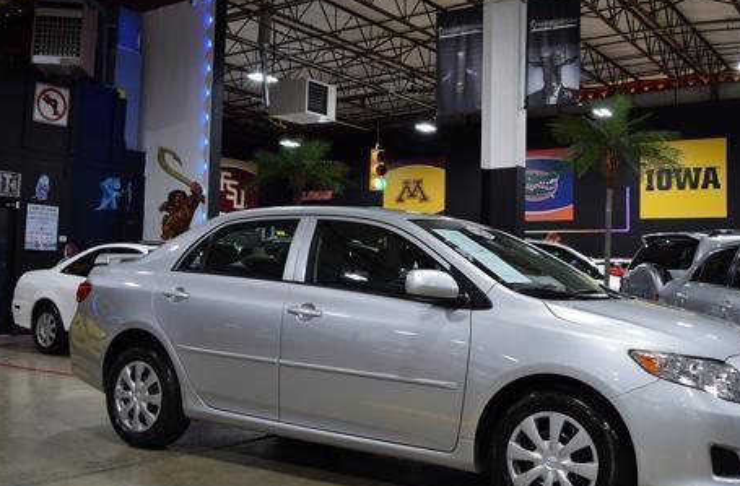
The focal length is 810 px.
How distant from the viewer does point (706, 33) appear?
791 inches

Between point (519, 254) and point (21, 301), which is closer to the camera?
point (519, 254)

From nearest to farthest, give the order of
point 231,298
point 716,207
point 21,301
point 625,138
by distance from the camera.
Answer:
point 231,298 → point 21,301 → point 625,138 → point 716,207

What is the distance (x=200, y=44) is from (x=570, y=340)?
1292 centimetres

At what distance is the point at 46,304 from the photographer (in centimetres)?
1045

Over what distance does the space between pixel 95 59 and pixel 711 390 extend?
13922 mm

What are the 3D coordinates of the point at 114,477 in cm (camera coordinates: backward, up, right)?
(-448, -126, -137)

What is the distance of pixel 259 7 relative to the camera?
19.2m

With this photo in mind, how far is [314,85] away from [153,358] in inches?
492

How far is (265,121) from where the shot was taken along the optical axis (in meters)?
32.8

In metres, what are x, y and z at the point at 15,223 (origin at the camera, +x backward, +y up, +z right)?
(-13.35, 0.32, -5.65)

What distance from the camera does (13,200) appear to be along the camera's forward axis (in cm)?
1330

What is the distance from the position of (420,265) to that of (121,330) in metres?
2.07

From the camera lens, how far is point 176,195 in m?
14.7

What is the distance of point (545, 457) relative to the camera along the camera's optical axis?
355 cm

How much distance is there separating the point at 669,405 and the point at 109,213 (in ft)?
42.8

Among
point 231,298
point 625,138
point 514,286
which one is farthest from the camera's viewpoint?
point 625,138

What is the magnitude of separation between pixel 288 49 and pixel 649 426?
21.3m

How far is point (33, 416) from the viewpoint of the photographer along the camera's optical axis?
6232mm

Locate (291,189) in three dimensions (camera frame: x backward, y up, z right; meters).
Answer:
(-28.74, 1.90, -2.73)

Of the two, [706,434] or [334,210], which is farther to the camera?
[334,210]

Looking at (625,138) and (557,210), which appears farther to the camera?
(557,210)

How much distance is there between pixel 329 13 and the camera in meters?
20.0
